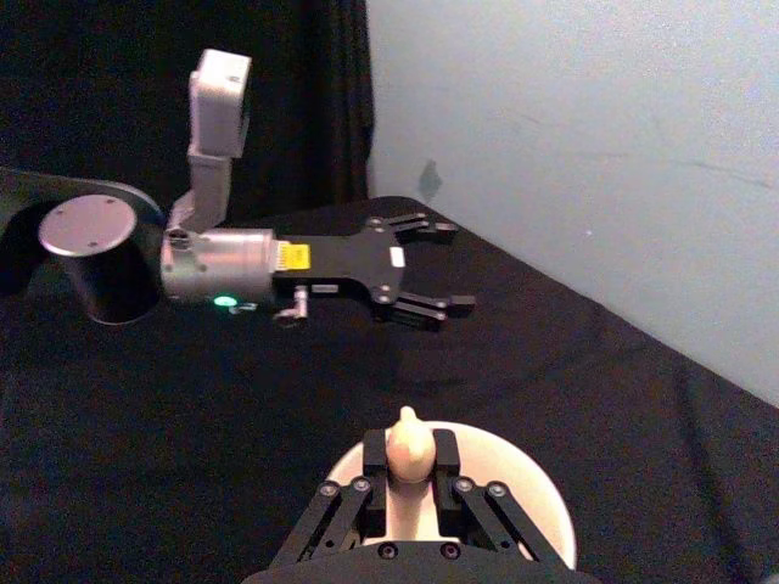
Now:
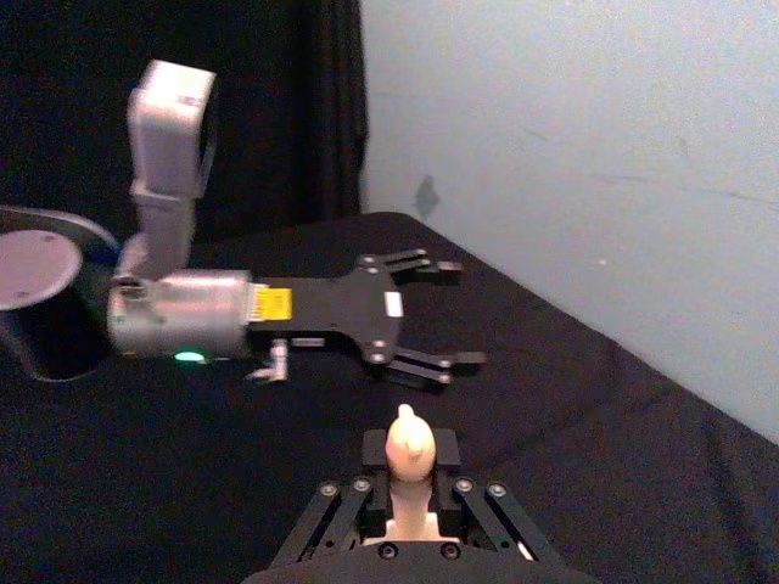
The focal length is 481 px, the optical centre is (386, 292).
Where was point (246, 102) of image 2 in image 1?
[260, 95]
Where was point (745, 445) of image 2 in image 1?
[710, 388]
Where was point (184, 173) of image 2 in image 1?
[228, 136]
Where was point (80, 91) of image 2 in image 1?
[109, 87]
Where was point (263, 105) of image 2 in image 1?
[276, 97]
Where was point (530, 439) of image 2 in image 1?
[519, 384]
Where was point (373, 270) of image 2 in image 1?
[379, 230]
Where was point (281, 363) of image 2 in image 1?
[303, 304]
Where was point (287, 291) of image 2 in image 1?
[306, 246]
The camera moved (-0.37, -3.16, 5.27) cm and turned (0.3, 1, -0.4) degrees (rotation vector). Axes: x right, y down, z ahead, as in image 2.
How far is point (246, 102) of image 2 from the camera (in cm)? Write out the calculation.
Same point in image 1: (260, 95)
Lens distortion: small
Corrected for the turn = (260, 95) rotated by (-0.3, -1, 0.4) degrees = (253, 96)
Shift in x = 253 - 246 = 7 px, too small to triangulate
Depth ≈ 80.9 cm
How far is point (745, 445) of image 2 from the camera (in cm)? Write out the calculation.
Same point in image 1: (710, 388)
Lens distortion: small
Corrected for the turn = (710, 388) rotated by (-0.3, -1, 0.4) degrees = (698, 392)
Shift in y = 392 - 445 = -53 px
Pixels from centre = 392 - 292 = 100 px
Depth = (focal length · move down - pixels from centre · move ahead) / shift = (481 · (-3.16) - 100 · 5.27) / (-53) = (-1519.96 - 527) / (-53) = -2046.96 / (-53) = 38.6 cm
